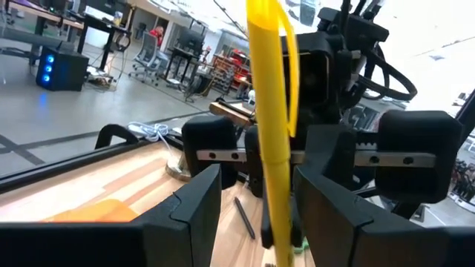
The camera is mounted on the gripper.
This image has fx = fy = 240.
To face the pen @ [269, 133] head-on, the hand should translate 2 millimetres to the right and 23 millimetres up.
